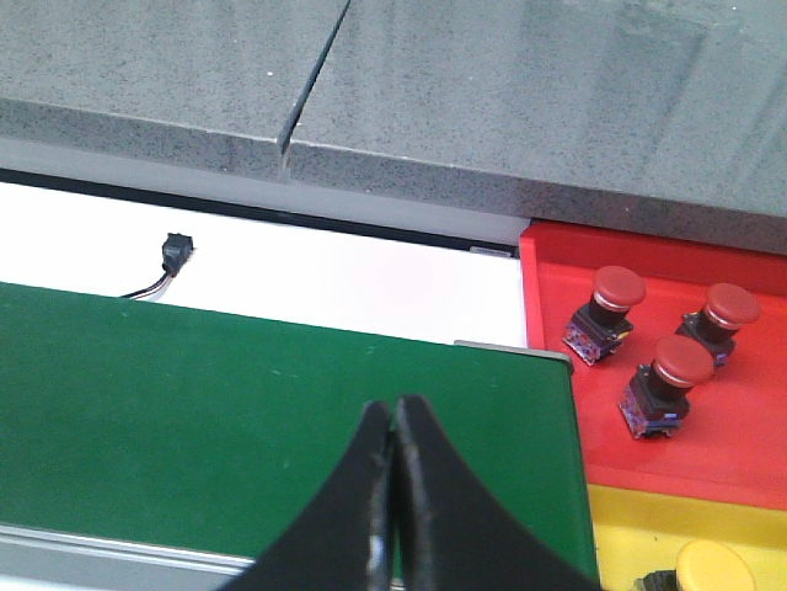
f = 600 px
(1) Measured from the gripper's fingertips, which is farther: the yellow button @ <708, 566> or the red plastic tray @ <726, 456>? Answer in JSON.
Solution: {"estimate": "red plastic tray"}
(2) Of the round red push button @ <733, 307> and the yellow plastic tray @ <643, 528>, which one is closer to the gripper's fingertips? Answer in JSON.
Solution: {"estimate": "yellow plastic tray"}
